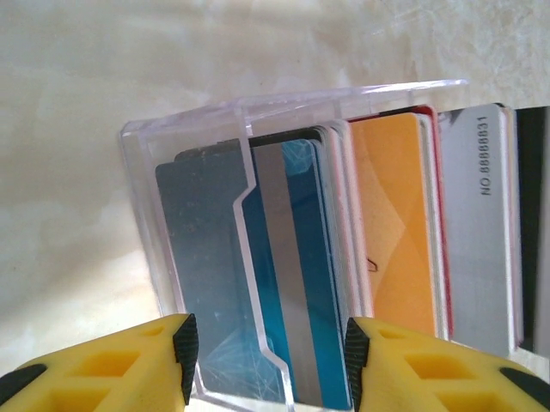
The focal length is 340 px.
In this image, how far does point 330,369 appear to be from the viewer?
0.101 metres

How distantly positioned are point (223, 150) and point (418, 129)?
0.060 m

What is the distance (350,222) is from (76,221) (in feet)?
0.281

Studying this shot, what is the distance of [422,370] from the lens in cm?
7.0

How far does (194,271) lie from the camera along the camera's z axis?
117 millimetres

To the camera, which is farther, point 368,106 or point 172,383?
point 368,106

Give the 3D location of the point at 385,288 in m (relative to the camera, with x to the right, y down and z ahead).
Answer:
(0.039, 0.027, 0.114)

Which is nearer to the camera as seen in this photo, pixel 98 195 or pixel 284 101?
pixel 98 195

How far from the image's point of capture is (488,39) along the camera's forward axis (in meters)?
0.304

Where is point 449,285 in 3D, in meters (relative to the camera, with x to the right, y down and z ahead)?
(0.066, 0.028, 0.123)

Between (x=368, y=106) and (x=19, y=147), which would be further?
(x=368, y=106)

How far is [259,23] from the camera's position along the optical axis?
14.8cm

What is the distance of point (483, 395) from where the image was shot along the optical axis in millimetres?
57

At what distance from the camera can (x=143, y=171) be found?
11.9cm

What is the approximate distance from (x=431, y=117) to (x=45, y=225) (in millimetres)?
127

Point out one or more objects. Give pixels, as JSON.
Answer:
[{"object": "clear plastic tray", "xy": [143, 215]}]

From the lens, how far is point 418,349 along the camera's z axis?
0.230ft

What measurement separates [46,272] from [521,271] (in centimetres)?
16.3
